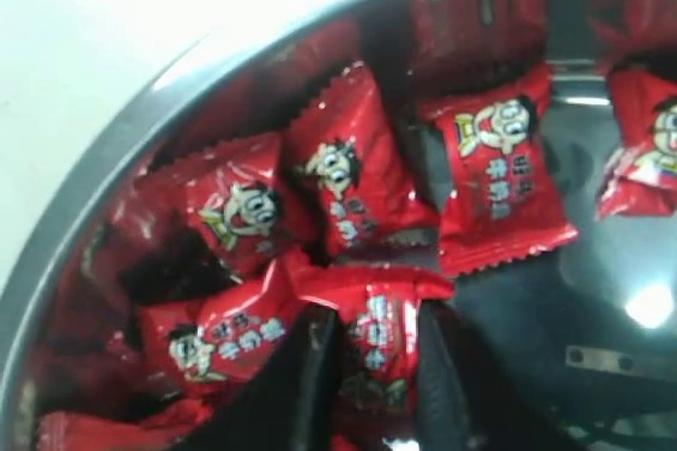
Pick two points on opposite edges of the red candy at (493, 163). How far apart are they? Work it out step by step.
Real size ≈ 3.5 cm
Edges: (482, 93), (510, 259)
Size in pixels = √((510 − 482)² + (259 − 93)²) = 168 px
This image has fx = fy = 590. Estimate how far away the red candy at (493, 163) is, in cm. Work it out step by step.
Depth = focal length × real size ÷ size in pixels = 590 × 3.5 ÷ 168 = 12.3 cm
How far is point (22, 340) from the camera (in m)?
0.113
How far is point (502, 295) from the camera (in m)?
0.129
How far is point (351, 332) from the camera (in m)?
0.102
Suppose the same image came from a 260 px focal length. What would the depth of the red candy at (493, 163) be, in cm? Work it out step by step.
Depth = focal length × real size ÷ size in pixels = 260 × 3.5 ÷ 168 = 5.4 cm
